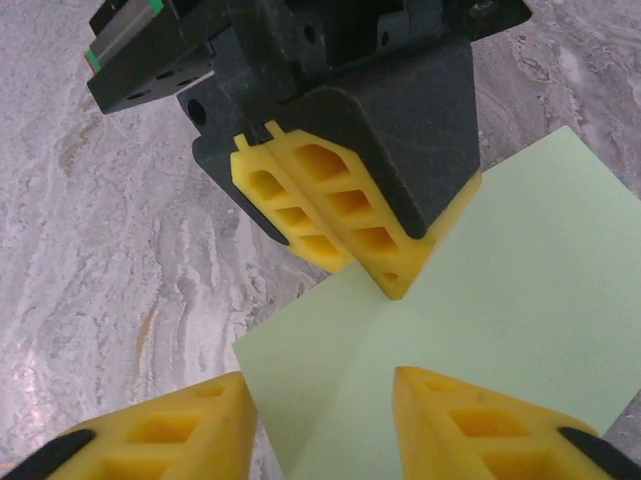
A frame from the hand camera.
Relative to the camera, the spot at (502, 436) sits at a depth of 0.070 m.
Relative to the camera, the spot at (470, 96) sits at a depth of 0.096 m.
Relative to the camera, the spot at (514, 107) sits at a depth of 0.214 m.
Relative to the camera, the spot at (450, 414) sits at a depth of 0.069 m.
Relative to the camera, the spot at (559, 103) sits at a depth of 0.219 m.
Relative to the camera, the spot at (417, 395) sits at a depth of 0.075 m.
